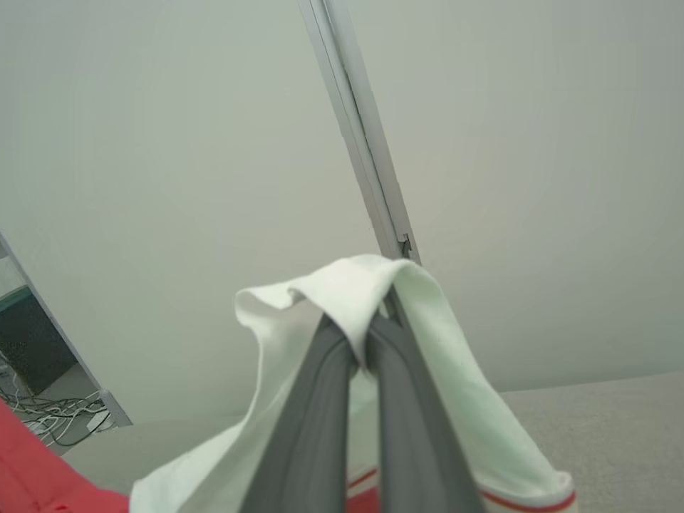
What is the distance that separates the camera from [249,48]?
0.60 m

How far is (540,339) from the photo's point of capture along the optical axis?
24.62 inches

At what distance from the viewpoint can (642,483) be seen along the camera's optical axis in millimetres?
260

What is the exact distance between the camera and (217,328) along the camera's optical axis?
0.85 metres

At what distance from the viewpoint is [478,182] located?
55.7 cm

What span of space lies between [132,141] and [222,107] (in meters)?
0.23

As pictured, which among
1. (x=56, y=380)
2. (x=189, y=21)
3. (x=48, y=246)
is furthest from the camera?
(x=56, y=380)

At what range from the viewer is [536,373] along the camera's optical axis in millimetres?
654

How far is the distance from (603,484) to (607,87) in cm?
49.4

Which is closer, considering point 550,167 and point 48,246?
point 550,167

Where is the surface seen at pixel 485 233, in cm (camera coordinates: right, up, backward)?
(24.8, 4.1, -58.4)

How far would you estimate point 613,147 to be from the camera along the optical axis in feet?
1.57

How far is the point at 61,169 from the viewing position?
2.684 feet

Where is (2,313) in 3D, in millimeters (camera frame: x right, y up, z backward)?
(-1671, -283, -1774)

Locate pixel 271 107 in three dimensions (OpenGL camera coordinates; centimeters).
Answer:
(-12.4, 26.3, -62.2)

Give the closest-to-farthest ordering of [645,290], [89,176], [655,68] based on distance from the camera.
[655,68] < [645,290] < [89,176]

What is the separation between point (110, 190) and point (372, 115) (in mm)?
611

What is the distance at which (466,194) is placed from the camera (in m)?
0.57

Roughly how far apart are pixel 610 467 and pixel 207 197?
0.74m

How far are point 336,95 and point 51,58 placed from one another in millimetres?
618

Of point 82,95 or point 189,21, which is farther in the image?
point 82,95

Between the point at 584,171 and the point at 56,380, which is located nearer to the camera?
the point at 584,171

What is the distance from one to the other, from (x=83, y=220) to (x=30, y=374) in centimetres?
151.2
